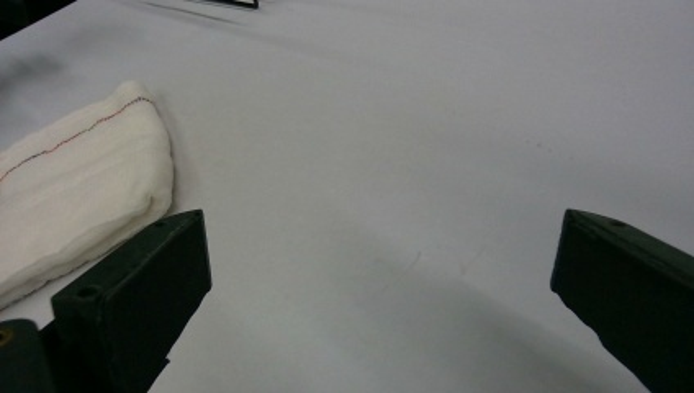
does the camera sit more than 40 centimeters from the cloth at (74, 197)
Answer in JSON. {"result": false}
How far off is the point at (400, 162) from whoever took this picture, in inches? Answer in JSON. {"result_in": 7.1}
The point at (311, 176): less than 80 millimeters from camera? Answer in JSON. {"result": false}
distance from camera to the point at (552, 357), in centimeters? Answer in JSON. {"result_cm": 11.5}
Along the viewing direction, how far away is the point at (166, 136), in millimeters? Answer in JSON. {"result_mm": 226}
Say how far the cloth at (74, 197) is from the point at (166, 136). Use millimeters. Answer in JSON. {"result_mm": 61}
